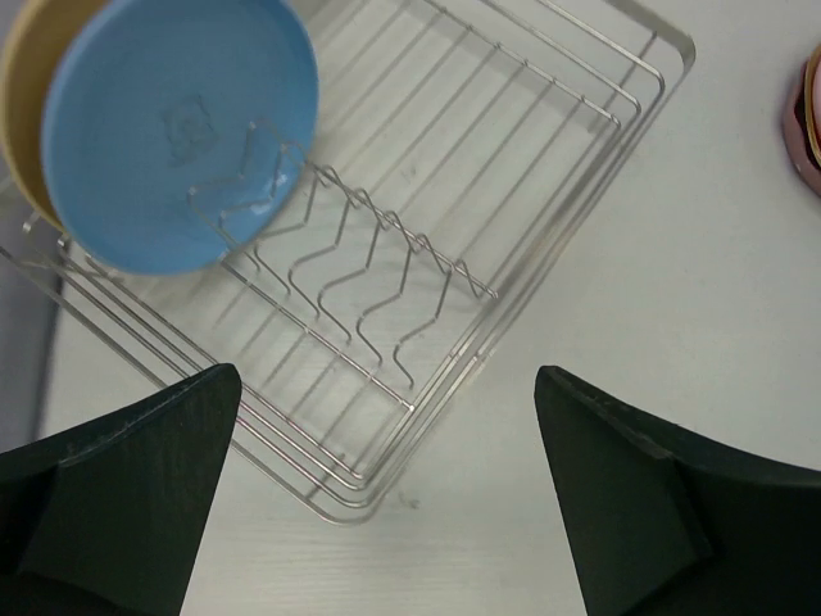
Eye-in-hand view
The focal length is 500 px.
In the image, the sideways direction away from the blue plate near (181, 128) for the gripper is right.
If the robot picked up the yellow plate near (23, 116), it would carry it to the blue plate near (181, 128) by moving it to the right in the frame.
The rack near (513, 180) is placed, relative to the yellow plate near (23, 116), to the right in this shot.
